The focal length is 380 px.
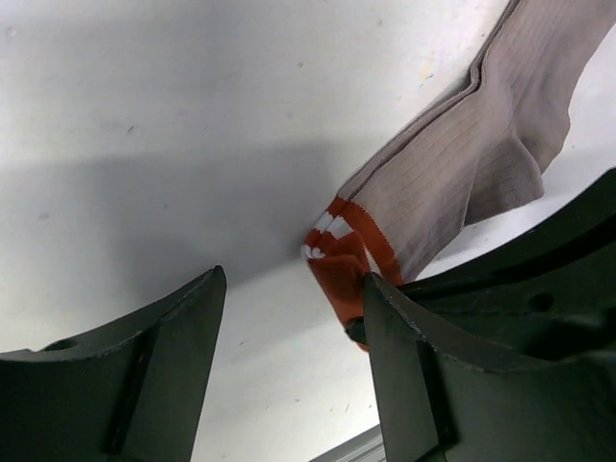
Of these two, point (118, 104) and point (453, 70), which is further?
point (453, 70)

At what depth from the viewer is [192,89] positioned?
0.115m

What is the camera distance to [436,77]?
0.161m

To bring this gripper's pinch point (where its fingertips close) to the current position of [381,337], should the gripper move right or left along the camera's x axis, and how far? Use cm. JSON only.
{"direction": "right", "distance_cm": 2.8}

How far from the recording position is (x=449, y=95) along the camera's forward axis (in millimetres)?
170

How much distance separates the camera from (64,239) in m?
0.116

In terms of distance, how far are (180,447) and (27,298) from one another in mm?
68

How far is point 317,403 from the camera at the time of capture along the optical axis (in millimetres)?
235

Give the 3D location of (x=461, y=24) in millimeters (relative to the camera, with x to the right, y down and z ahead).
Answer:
(64, -87, 155)

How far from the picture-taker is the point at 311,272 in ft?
0.585

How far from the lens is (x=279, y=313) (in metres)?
0.180

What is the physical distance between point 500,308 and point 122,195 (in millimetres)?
137

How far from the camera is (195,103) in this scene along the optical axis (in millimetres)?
117

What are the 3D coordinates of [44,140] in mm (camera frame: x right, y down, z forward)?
(-71, -25, 101)

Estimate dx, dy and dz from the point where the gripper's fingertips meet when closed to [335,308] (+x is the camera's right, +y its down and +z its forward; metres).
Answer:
(0.019, 0.017, 0.024)

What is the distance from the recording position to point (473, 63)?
0.168 metres

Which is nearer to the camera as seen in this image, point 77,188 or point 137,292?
point 77,188

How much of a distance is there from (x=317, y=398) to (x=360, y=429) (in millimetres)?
78

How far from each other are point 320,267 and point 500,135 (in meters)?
0.127

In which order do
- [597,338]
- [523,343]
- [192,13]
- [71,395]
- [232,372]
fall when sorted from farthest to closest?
[232,372] > [523,343] > [597,338] > [192,13] > [71,395]

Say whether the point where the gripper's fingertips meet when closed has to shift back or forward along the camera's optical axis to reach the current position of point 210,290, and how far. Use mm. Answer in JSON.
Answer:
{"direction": "back", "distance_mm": 20}

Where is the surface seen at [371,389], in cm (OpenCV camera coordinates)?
(4.5, 10.9, 26.2)

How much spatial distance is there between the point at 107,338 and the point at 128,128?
63 mm

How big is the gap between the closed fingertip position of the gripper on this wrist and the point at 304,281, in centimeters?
3.0

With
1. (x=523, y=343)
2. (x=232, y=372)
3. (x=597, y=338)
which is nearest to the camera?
(x=597, y=338)

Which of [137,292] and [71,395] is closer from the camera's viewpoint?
[71,395]

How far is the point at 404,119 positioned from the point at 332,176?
0.041m
